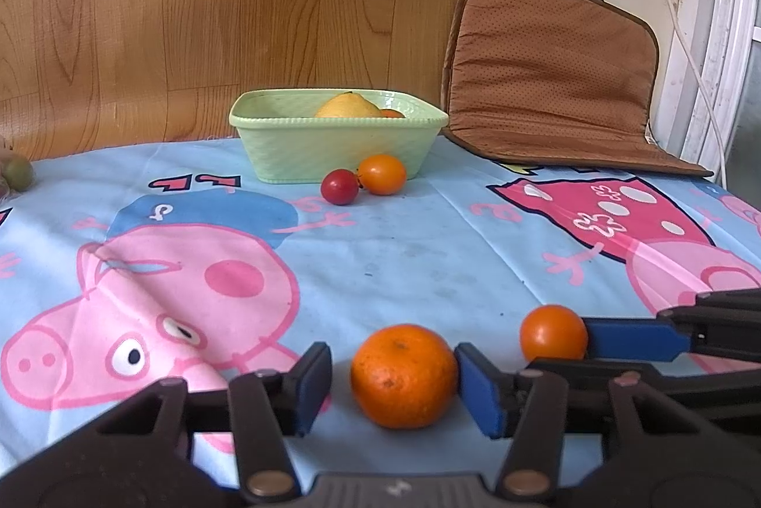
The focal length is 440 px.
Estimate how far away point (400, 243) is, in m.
0.25
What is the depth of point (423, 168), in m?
0.38
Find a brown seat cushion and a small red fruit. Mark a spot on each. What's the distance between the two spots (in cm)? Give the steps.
Brown seat cushion: at (550, 74), depth: about 52.5 cm
Small red fruit: at (340, 187), depth: about 28.3 cm
Offset in the image plane: about 31.3 cm
Depth offset = 52.5 - 28.3 = 24.2 cm
Distance = sqrt(offset in the image plane^2 + depth offset^2) = sqrt(31.3^2 + 24.2^2) = 39.6 cm
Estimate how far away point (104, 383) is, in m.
0.14
